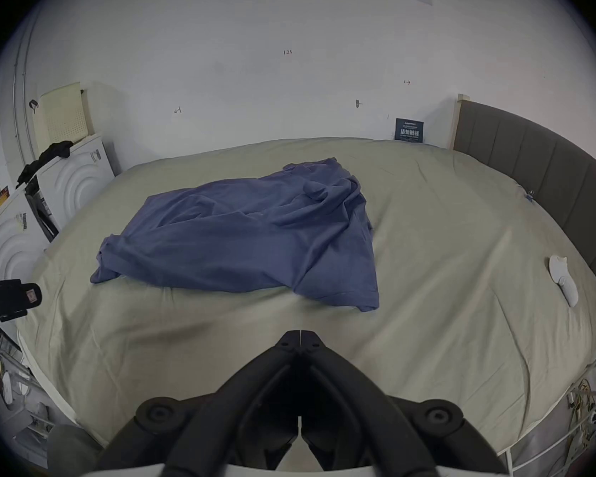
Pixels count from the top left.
Which has more distance from the camera: the spot at pixel (179, 157) or the spot at pixel (456, 283)?
=> spot at pixel (179, 157)
Which one is closer up, the spot at pixel (360, 318) or the spot at pixel (436, 166)?
=> spot at pixel (360, 318)
Depth to the spot at pixel (166, 145), please. I need it in mm.
=> 994
At what distance from the camera does the spot at pixel (368, 341) appear (mm)?
=> 194
How far from the camera would you say the spot at pixel (320, 400) is (mm)?
=> 67
